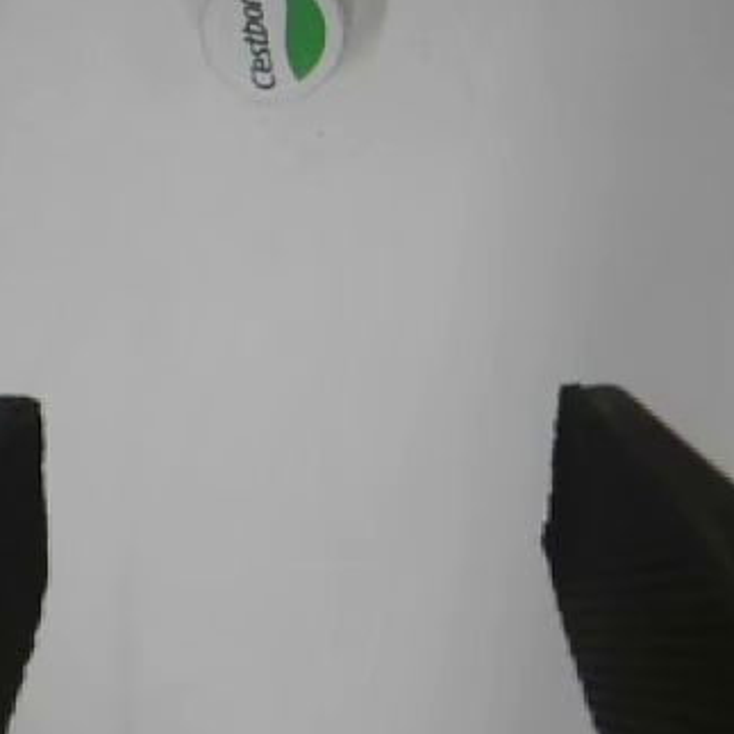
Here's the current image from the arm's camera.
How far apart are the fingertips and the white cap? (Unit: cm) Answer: 13.2 cm
